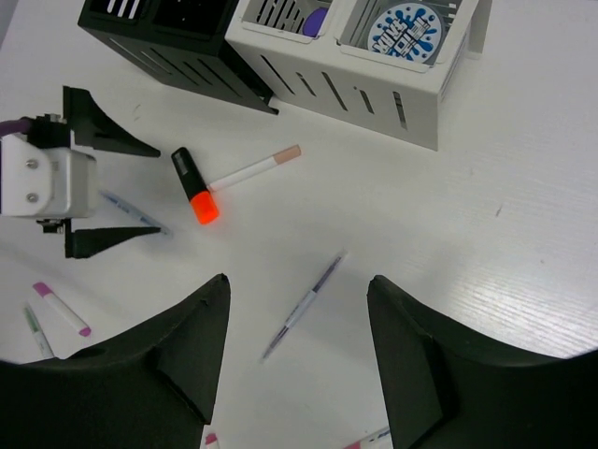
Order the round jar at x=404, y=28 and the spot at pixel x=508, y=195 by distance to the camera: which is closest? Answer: round jar at x=404, y=28
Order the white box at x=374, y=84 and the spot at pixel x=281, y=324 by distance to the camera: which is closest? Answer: white box at x=374, y=84
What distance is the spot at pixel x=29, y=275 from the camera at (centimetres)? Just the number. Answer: 54.0
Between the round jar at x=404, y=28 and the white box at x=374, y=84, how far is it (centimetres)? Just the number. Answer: 6.3
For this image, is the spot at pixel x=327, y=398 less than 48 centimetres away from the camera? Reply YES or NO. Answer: YES.
